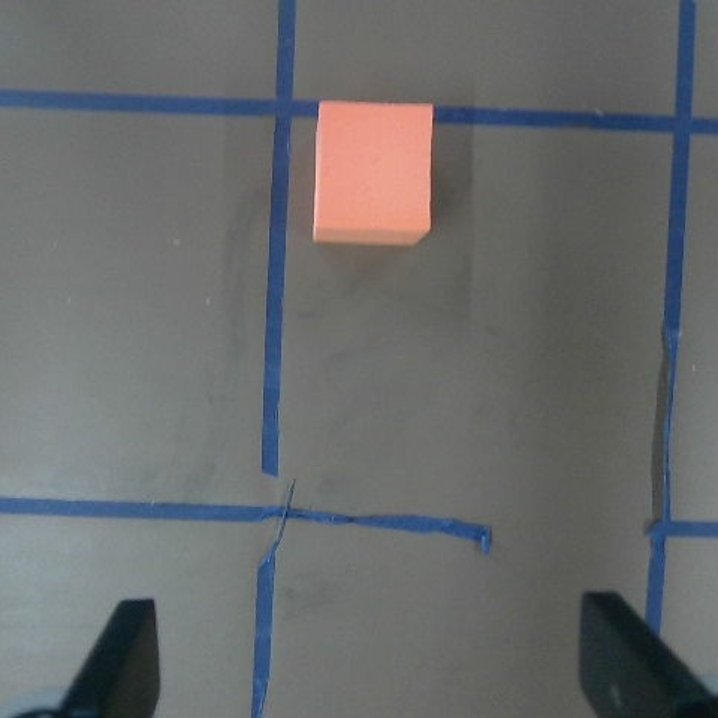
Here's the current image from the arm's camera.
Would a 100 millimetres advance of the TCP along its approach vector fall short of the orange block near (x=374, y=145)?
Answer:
yes
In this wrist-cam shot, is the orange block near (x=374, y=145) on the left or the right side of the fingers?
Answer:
To line up with the orange block near (x=374, y=145), the gripper must shift right.
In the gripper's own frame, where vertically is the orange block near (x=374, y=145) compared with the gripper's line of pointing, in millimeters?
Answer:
For the arm to point straight at the orange block near (x=374, y=145), its up/down shift in the gripper's own frame is 146 millimetres up.
